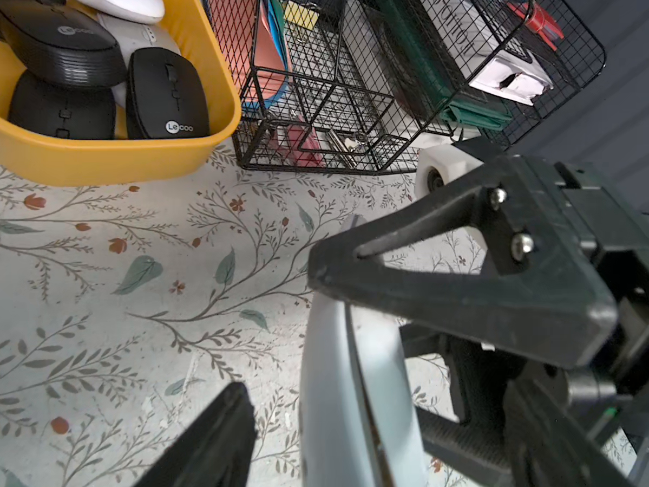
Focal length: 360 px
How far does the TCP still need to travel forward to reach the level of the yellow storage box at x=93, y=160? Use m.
0.155 meters

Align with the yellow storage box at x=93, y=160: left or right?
left

